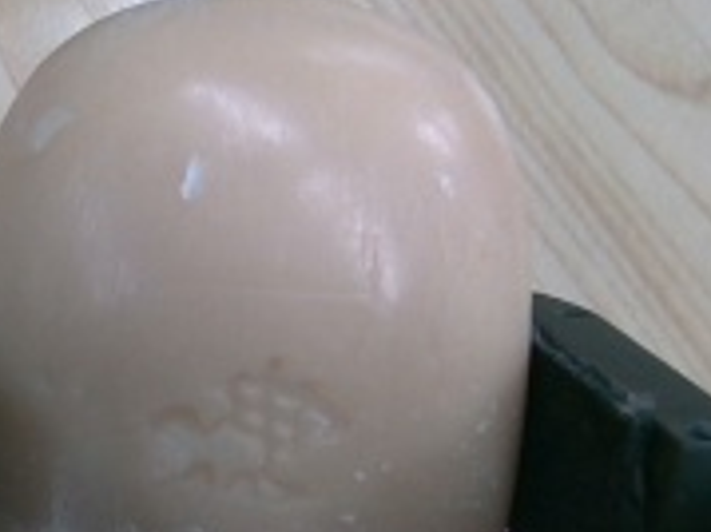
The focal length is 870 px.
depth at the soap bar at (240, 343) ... 74 millimeters
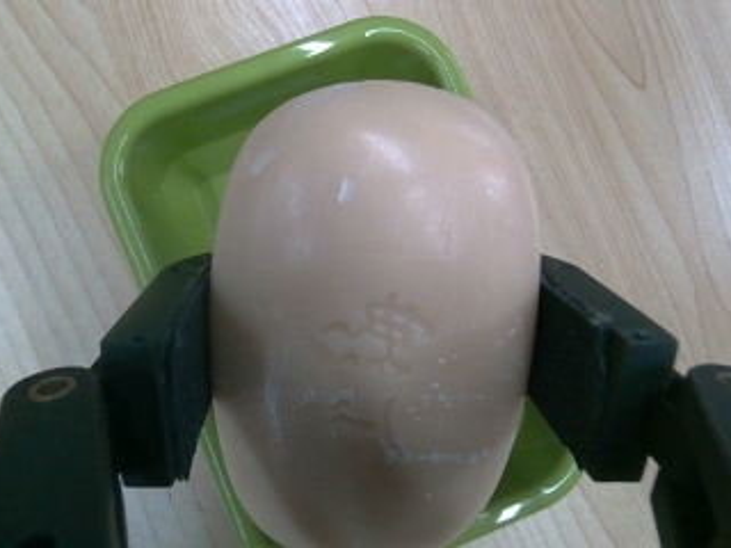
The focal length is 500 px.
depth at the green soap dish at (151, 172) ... 124 millimeters
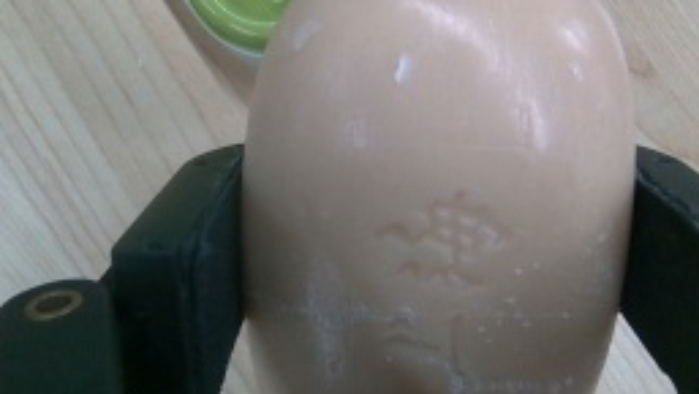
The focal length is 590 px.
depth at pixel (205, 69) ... 179 millimeters
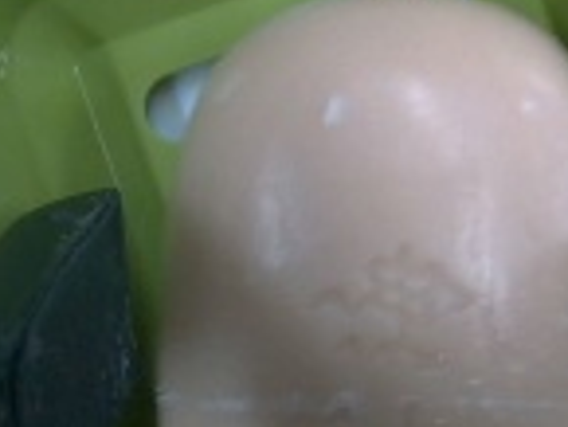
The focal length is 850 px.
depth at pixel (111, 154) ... 124 millimeters
